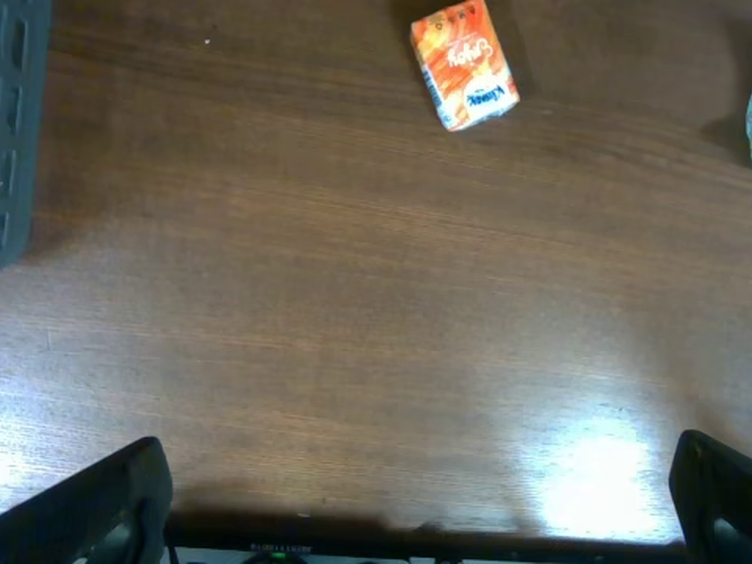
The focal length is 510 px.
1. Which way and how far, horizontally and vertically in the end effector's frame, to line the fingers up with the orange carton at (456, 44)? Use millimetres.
In the gripper's own frame, pointing the fingers straight at the orange carton at (456, 44) calls for a shift of 22 mm right and 66 mm up.
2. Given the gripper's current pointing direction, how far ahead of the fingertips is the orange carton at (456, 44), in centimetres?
30.5 cm.
